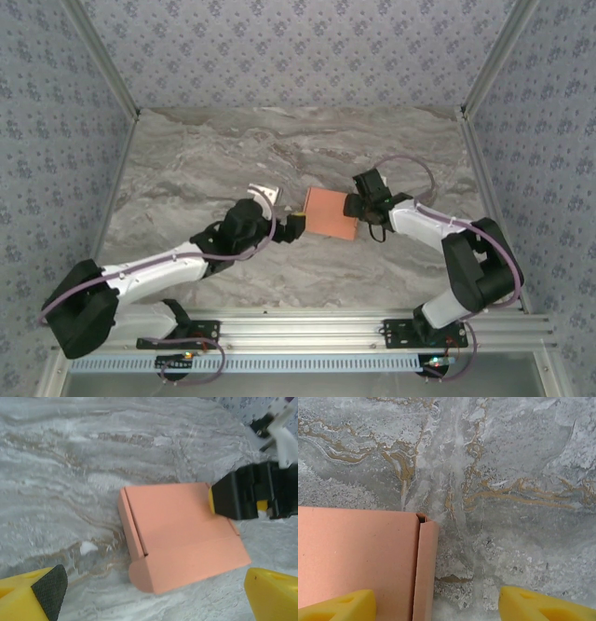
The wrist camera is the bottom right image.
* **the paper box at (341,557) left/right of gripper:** left
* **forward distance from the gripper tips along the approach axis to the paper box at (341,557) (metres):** 0.01
